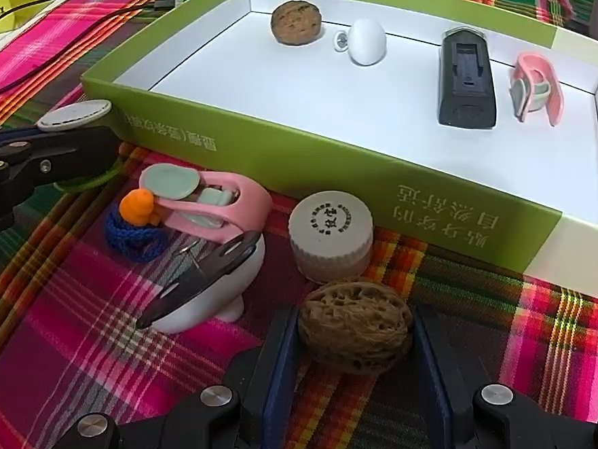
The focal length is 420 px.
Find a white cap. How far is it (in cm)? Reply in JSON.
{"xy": [330, 235], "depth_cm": 12.6}
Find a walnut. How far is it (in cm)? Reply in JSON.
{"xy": [294, 22], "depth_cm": 21.6}
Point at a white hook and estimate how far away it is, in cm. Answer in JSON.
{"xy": [212, 286], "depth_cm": 10.0}
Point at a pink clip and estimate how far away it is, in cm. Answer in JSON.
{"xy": [537, 89], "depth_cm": 19.2}
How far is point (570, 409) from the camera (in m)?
0.11
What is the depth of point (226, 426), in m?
0.07
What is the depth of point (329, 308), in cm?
10.6
